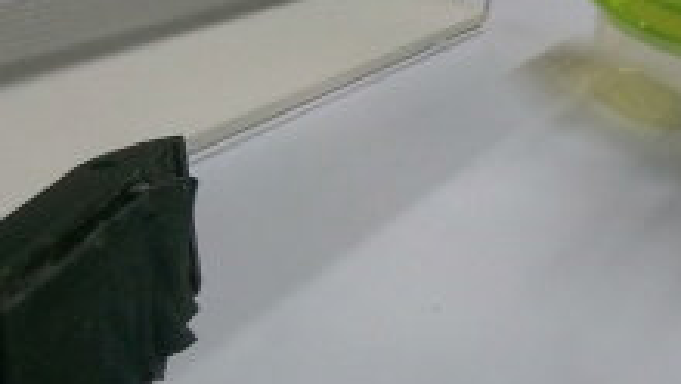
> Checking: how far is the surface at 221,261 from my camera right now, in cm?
26.7 cm
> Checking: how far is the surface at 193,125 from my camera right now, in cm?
31.1 cm
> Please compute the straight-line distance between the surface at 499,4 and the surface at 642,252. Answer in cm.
27.5 cm
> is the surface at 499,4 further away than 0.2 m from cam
Yes
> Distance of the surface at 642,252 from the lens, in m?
0.293 m
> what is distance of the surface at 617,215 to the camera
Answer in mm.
313 mm
